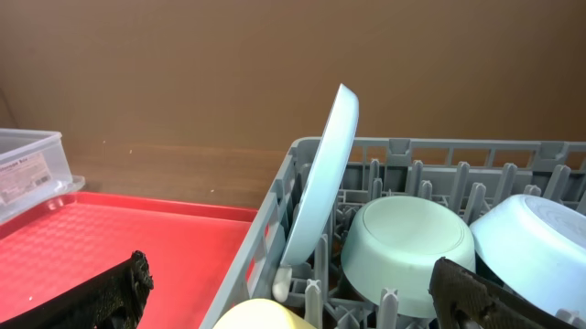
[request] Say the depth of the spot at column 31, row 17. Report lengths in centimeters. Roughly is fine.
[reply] Close to 68 centimeters.
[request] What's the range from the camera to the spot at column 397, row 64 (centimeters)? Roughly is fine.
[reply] Roughly 54 centimeters from the viewpoint.
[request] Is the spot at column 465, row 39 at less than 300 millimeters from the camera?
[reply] nope
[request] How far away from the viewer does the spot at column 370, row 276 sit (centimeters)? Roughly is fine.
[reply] The camera is 24 centimeters from the spot at column 370, row 276.
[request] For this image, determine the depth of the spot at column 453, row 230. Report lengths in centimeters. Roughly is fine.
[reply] Its depth is about 24 centimeters.
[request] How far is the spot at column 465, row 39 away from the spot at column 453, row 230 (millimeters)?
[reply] ~403 millimeters
